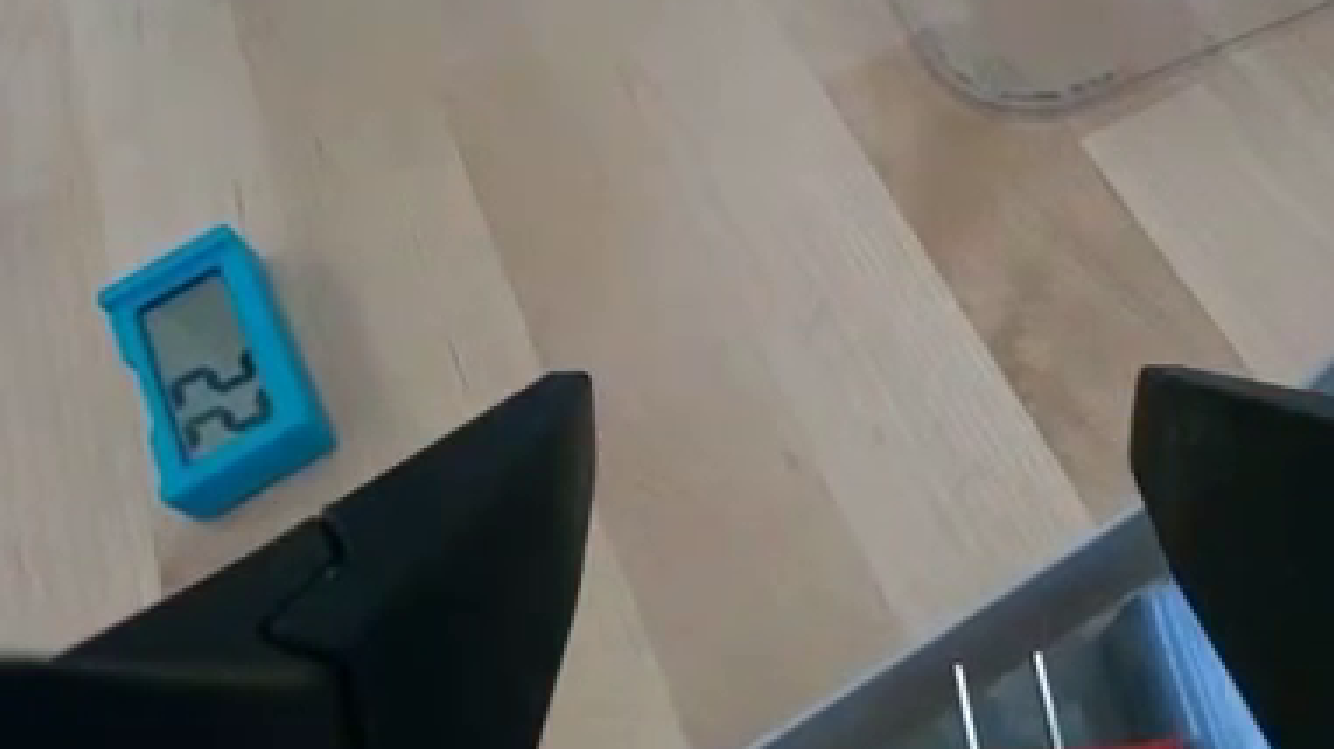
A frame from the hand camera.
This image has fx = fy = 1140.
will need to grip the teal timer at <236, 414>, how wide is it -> About 3.6 centimeters
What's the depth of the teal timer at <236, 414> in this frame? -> About 25.6 centimeters
